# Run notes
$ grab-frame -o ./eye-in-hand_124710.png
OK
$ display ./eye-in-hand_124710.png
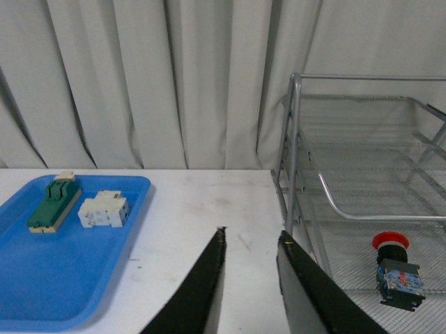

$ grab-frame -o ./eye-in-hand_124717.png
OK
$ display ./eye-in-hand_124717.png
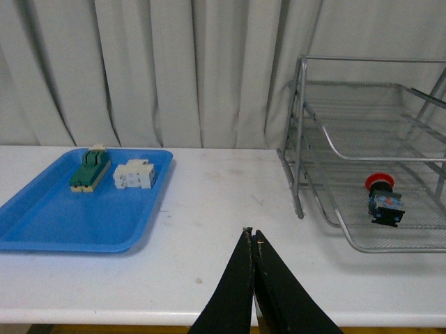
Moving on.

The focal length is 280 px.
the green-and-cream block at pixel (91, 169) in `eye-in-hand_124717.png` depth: 23.5 in
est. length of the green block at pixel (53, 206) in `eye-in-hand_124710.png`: 5.0 in
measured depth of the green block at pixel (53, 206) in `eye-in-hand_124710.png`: 20.2 in
